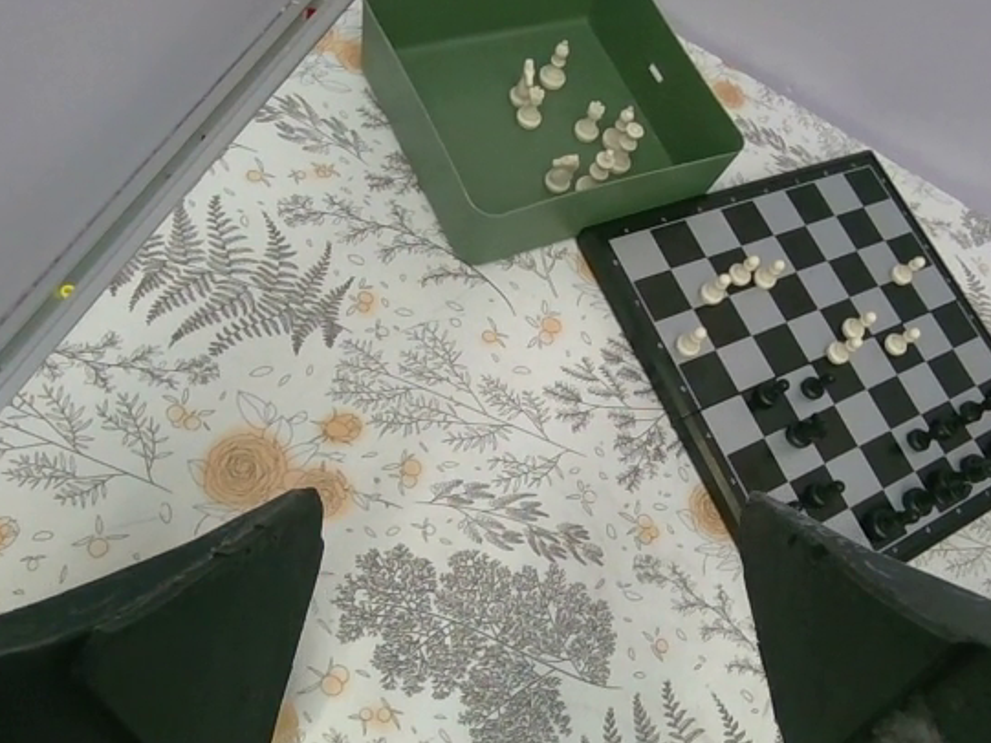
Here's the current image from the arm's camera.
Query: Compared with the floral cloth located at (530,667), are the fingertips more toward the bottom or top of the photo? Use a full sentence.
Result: The fingertips are closer to the top edge than the floral cloth located at (530,667).
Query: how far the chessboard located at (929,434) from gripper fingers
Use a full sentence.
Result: Measured at the fingertips, my distance to the chessboard located at (929,434) is 0.434 m.
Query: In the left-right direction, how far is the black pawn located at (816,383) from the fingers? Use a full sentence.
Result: The off-center distance of the black pawn located at (816,383) from the gripper centerline is 0.188 m to the right.
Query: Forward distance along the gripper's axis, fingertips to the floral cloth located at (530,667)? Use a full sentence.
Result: To be level with the floral cloth located at (530,667), the gripper must still advance 0.064 m.
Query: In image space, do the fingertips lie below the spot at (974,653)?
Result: No.
